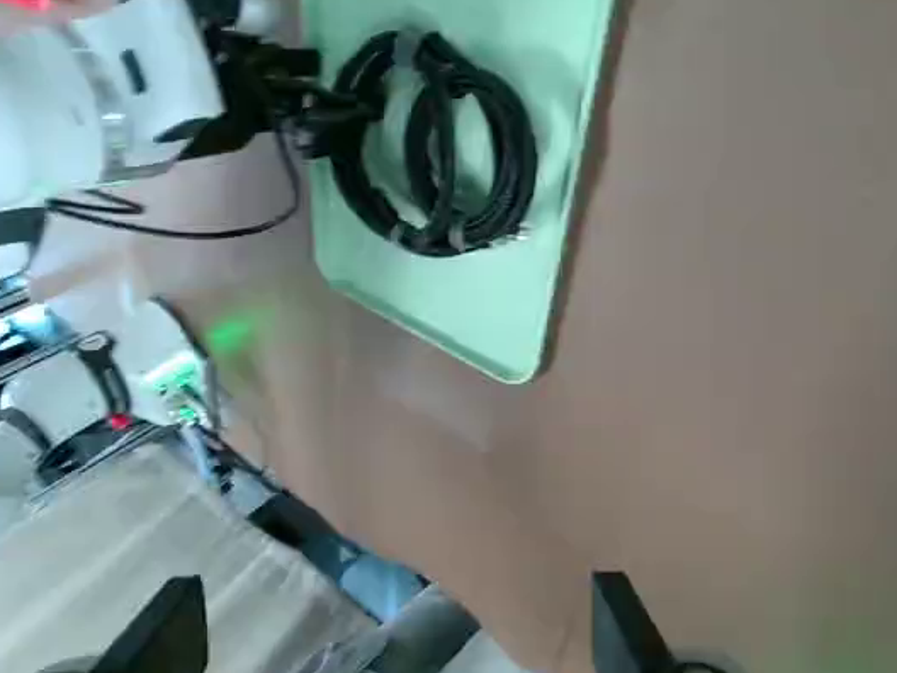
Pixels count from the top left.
> how much to move the arm left or right and up or down so it lines up with the green tray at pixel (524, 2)
Right 62 millimetres / up 245 millimetres
> Along the approach direction, how far is the green tray past the fingertips?
About 300 millimetres
